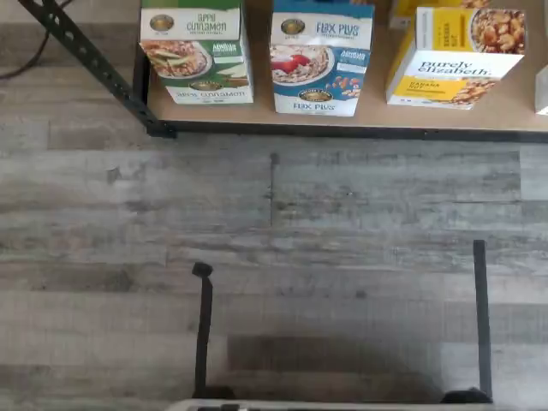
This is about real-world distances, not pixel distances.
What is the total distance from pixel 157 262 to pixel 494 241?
0.570 metres

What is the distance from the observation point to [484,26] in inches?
24.66

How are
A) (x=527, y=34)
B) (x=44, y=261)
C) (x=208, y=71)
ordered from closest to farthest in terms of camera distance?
1. (x=208, y=71)
2. (x=527, y=34)
3. (x=44, y=261)

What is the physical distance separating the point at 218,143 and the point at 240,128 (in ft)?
0.195

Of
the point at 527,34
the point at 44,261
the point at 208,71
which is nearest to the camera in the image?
the point at 208,71

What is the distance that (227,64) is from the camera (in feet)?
2.246

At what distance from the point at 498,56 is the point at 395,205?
313 millimetres

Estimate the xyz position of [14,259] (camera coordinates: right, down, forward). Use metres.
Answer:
(-0.460, 0.078, 0.898)

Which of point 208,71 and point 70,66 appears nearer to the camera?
point 208,71

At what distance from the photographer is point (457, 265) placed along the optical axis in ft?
2.826

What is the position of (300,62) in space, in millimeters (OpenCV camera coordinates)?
(25, -194, 663)

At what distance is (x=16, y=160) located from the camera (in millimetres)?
921

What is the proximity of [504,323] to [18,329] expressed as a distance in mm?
811

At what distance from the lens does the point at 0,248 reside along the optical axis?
0.901 meters

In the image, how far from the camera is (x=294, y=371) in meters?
0.853

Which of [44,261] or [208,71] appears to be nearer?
[208,71]

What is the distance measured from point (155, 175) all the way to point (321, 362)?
427 mm

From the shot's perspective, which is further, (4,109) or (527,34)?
(4,109)

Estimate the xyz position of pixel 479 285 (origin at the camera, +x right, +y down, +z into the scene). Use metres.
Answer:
(0.326, 0.116, 0.856)

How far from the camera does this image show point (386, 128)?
2.706 ft

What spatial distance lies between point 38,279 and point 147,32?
48.9 cm

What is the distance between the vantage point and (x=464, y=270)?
0.860 m

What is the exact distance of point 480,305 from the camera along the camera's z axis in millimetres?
852
